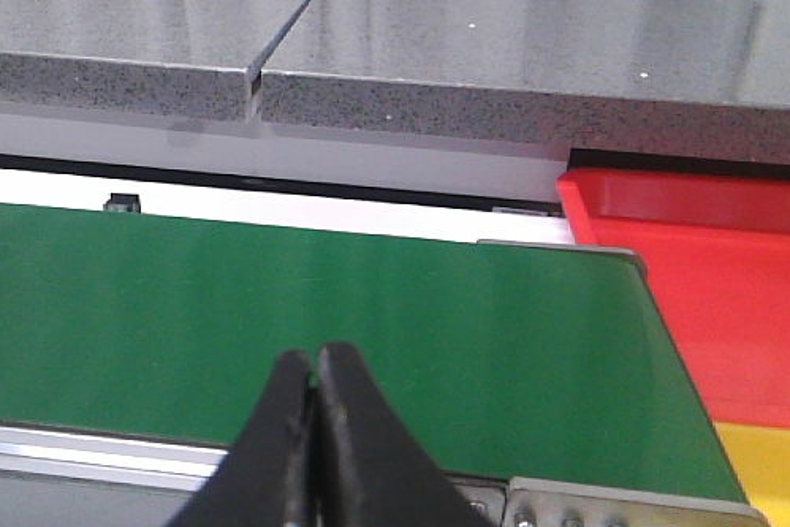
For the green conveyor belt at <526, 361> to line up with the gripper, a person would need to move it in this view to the left.
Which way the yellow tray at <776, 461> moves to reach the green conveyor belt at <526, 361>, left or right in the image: left.
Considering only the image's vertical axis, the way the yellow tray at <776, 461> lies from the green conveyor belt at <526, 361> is down.
